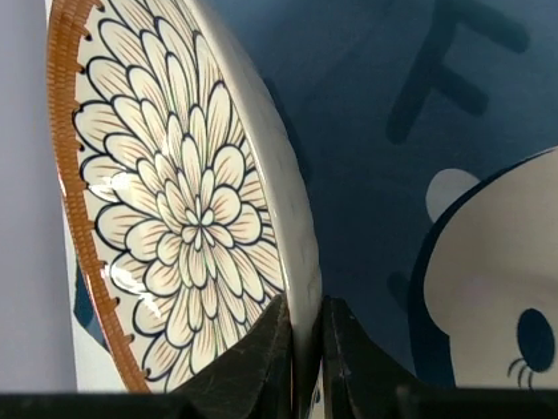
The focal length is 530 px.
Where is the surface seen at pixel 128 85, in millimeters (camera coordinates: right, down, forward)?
(-66, -54, 236)

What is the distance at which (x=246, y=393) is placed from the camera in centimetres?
7.7

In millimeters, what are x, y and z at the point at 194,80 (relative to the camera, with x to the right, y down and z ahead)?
(-31, -47, 196)

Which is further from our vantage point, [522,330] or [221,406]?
[522,330]

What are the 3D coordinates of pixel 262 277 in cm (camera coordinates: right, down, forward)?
(-0.6, 2.4, 18.6)

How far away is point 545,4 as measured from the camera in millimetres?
146

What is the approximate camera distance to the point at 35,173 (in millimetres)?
596

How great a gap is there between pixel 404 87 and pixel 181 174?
3.84 inches

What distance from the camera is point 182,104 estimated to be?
0.209 metres

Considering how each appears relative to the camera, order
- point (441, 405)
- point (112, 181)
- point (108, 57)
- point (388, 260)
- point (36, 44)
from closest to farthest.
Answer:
point (441, 405)
point (388, 260)
point (108, 57)
point (112, 181)
point (36, 44)

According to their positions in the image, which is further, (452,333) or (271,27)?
(271,27)

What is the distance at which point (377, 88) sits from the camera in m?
0.200

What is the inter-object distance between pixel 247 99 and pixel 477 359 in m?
0.119

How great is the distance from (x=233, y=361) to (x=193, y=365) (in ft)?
0.527

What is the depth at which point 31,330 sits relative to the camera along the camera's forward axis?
61.7 centimetres

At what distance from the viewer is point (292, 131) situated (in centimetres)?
24.2

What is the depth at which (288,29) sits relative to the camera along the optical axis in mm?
238

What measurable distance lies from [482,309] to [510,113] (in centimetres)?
6.4

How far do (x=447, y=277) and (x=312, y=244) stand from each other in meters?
0.073

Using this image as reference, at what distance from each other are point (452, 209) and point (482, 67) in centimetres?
4.7

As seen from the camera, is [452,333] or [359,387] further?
[452,333]

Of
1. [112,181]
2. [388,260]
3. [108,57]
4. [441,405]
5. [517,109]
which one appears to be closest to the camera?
[441,405]

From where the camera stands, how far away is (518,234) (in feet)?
0.522
